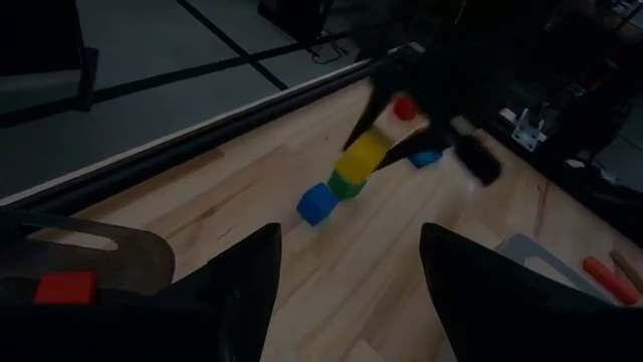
estimated width of the blue cube ... 1.7 inches
Euclidean the red block @ (64, 288)–the blue cube @ (316, 204) ... 8.4 inches
nearer to lens (the red block / the blue cube) ... The red block
